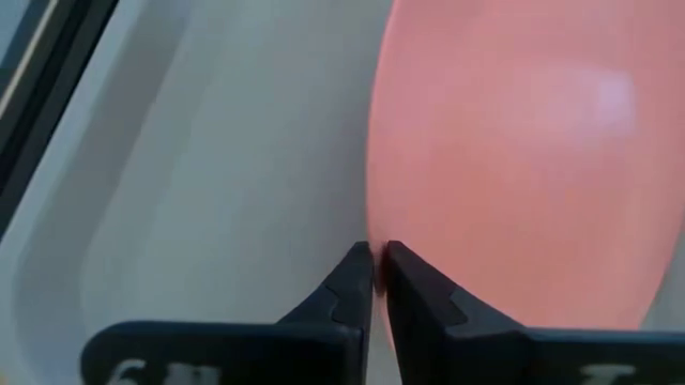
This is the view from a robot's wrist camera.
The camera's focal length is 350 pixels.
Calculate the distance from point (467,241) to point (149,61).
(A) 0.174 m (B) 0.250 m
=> A
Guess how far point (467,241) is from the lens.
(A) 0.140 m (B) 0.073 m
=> A
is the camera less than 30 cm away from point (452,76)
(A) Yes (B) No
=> A
